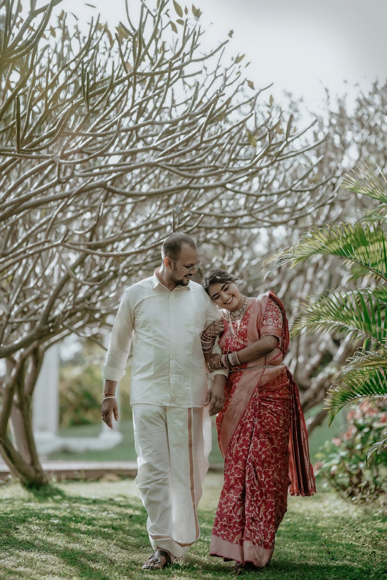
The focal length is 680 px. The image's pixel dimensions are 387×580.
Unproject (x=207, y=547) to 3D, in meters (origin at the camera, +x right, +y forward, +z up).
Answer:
(0.10, 4.95, -1.87)

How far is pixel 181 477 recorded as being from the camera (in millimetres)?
4344

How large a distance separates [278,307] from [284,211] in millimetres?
3384

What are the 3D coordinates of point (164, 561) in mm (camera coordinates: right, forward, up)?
(-177, 4148, -1645)

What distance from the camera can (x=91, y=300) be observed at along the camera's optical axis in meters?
7.01

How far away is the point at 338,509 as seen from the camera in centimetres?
715

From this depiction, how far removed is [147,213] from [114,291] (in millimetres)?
1699

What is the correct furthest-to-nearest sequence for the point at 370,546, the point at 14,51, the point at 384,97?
the point at 384,97
the point at 370,546
the point at 14,51

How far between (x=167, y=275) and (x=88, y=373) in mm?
20379

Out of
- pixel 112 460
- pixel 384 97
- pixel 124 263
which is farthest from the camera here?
pixel 112 460

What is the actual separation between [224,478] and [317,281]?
20.7 feet

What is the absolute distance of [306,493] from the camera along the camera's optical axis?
4.46 m

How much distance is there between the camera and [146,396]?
4.36 metres

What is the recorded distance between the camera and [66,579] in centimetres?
368

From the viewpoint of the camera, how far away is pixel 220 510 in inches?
166

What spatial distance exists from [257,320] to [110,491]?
5.02 metres

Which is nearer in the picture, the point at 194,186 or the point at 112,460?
the point at 194,186

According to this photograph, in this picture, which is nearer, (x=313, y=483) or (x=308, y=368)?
(x=313, y=483)

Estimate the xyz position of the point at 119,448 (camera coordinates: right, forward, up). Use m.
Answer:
(-1.97, 18.30, -4.23)

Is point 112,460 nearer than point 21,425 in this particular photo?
No

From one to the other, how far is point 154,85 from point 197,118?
0.44 meters

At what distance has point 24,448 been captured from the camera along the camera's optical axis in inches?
308

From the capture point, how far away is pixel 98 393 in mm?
24484
